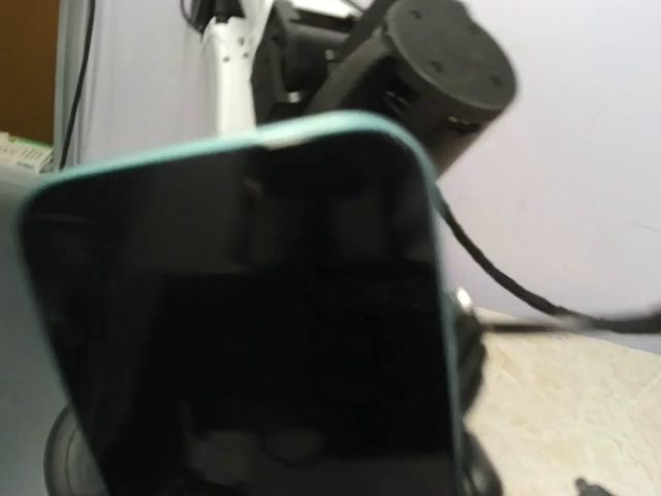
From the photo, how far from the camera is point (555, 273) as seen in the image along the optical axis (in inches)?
29.18

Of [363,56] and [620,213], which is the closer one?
[363,56]

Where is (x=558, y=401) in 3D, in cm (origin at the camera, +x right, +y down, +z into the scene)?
(28.9, 19.0, 60.8)

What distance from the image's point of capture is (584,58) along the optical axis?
0.555m

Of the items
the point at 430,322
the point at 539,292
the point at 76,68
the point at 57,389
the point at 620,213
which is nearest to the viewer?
the point at 430,322

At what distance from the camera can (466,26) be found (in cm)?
18.7

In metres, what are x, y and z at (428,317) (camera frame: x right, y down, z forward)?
(0.020, 0.013, 0.101)

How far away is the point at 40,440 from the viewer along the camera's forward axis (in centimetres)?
38.1

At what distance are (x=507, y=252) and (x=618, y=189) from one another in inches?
6.92

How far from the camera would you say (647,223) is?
2.225ft

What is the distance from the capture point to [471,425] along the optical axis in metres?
0.543

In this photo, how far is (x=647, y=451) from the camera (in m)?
0.581

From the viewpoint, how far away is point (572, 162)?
635mm

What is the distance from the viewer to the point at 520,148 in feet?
2.069

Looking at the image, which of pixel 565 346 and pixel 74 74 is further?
pixel 565 346

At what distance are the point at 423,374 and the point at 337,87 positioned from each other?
4.26 inches

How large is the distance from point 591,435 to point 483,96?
560mm

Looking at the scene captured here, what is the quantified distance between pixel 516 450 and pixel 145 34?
0.609 metres

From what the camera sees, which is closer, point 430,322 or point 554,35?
point 430,322

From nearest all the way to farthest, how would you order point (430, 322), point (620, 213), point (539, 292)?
1. point (430, 322)
2. point (620, 213)
3. point (539, 292)

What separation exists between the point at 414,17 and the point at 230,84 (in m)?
0.286

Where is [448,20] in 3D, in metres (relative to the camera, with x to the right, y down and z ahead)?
(0.046, -0.085, 0.184)

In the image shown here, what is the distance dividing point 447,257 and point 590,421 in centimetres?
29.1
